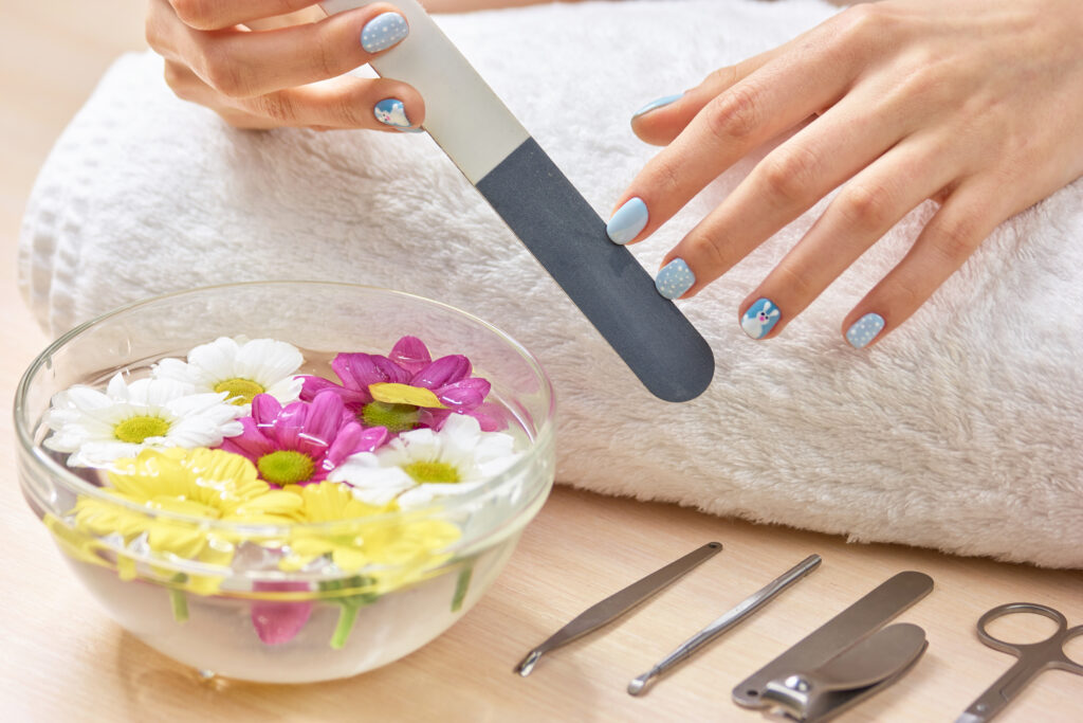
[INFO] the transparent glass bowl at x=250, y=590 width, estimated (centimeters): 14
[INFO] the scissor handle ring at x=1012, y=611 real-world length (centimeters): 3
